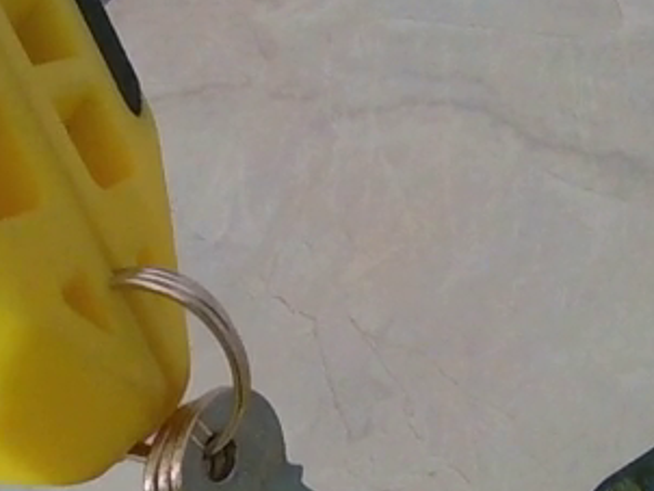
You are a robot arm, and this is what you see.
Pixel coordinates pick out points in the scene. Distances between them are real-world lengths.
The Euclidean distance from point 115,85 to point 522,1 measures 34.5 cm.
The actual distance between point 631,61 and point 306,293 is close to 16.4 cm.
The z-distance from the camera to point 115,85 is 9.5 cm.
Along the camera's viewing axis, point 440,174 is 37.1 cm out.
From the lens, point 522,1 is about 40.6 cm away.
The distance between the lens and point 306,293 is 37.2 cm.
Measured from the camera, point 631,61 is 35.4 cm away.
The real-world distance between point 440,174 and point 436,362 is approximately 9.1 cm.
